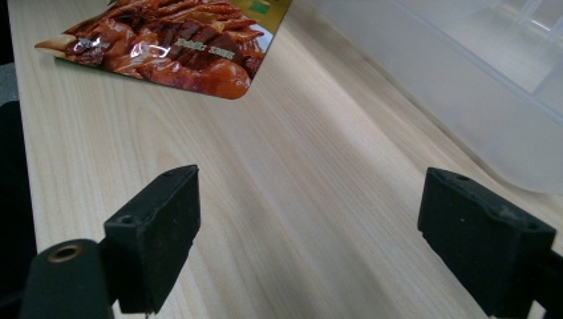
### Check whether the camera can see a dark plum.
No.

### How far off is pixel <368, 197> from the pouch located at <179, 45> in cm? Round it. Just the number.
17

